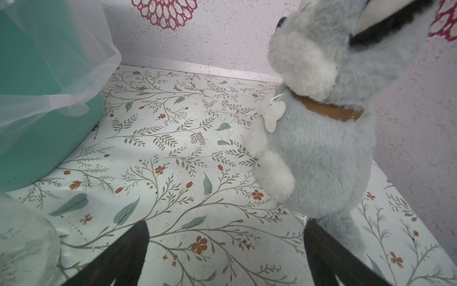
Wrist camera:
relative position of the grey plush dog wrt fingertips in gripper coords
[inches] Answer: The move is 3.1 inches right, 3.6 inches up and 2.4 inches forward.
